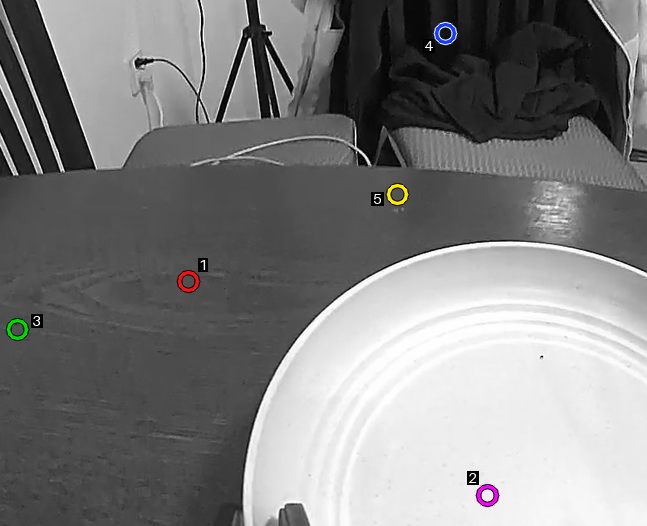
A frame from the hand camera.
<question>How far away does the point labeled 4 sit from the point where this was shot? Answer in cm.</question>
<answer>approx. 101.8 cm</answer>
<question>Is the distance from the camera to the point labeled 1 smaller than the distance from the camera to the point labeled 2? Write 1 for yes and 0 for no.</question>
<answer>0</answer>
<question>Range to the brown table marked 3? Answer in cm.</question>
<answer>approx. 30.0 cm</answer>
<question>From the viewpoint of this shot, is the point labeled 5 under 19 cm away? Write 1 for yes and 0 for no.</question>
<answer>0</answer>
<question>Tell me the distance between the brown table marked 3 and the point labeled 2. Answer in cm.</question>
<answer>approx. 24.7 cm</answer>
